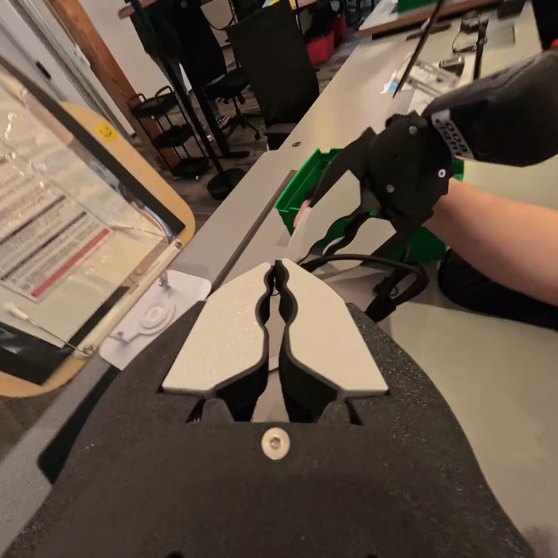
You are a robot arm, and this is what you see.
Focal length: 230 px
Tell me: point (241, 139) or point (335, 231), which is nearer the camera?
point (335, 231)
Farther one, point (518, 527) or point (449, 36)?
point (449, 36)
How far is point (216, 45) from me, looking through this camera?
2442 mm
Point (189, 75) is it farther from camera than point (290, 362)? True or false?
true
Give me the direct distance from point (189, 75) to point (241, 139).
821 mm
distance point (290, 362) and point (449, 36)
1724 mm
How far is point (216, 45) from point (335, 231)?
3188 mm
